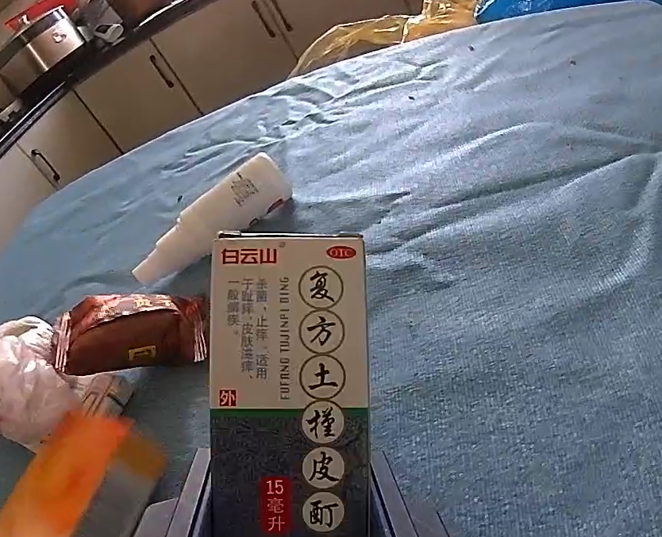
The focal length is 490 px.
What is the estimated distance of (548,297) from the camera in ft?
0.533

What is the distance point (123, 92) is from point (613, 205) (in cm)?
160.0

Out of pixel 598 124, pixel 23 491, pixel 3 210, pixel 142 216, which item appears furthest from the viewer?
pixel 3 210

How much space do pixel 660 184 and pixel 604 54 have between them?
0.151 metres

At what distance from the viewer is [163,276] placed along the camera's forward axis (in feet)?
0.855

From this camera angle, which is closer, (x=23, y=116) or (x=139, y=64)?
(x=23, y=116)

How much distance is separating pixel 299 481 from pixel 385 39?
822 millimetres

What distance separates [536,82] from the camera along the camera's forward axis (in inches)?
10.64

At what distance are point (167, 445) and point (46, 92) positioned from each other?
1.662 m

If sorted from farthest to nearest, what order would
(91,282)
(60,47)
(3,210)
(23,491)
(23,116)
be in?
(60,47), (23,116), (3,210), (91,282), (23,491)

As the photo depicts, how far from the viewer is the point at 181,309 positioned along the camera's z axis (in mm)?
209

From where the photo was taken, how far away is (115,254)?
32.6 centimetres

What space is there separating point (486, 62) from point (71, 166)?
140.9cm

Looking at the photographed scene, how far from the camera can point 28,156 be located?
3.936ft

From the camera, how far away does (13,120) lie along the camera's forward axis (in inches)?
50.13

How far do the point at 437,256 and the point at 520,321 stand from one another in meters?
0.050

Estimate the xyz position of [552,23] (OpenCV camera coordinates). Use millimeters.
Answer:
(182, -205, 333)

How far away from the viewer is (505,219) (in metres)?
0.198

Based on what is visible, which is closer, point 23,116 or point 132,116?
point 23,116

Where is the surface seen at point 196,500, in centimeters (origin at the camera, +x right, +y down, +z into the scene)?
(-2.7, 4.8, 8.9)

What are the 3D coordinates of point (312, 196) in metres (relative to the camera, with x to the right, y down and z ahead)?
(-0.010, -0.040, 0.269)

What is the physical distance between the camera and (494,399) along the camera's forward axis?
14.4 centimetres

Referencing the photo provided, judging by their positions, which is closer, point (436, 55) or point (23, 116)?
point (436, 55)
